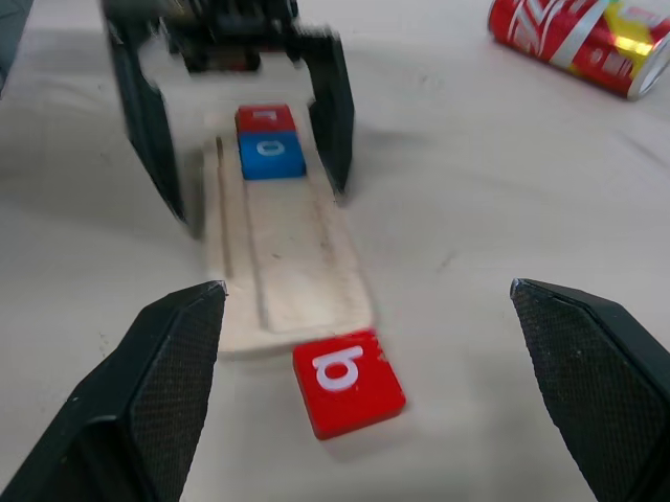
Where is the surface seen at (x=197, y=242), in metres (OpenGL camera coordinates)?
(-0.057, 0.004, -0.179)

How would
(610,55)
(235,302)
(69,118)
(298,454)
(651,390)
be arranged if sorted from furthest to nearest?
(610,55) → (69,118) → (235,302) → (298,454) → (651,390)

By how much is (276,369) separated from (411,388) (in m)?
0.046

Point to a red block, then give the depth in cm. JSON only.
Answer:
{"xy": [264, 116], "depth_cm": 23.2}

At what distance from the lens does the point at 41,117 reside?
0.770ft

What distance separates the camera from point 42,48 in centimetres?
29.5

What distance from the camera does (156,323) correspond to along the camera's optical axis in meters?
0.071

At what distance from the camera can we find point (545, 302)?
86 millimetres

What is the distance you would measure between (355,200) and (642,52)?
0.839ft

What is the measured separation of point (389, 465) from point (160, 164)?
13.2 centimetres

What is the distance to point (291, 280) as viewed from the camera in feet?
0.543

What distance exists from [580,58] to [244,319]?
332mm

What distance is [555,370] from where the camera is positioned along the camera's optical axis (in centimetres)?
8.3

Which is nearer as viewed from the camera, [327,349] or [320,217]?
[327,349]

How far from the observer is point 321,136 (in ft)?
0.658

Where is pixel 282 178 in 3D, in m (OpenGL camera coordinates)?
(-0.025, 0.037, -0.210)

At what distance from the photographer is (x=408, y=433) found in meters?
0.128

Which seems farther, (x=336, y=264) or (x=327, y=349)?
(x=336, y=264)
